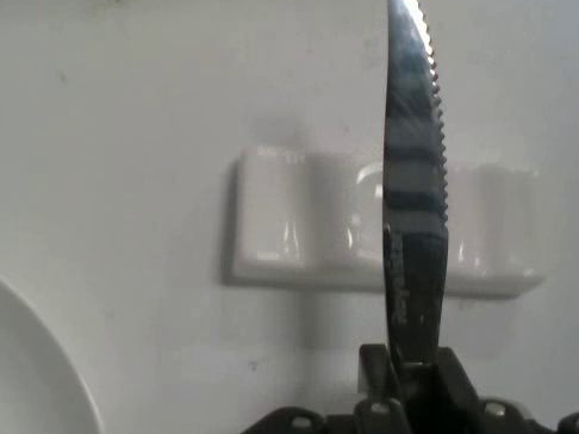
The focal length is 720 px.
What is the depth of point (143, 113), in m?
0.241
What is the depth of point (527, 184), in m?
0.244
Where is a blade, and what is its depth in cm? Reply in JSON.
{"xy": [415, 234], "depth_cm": 17.0}
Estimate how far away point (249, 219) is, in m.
0.225
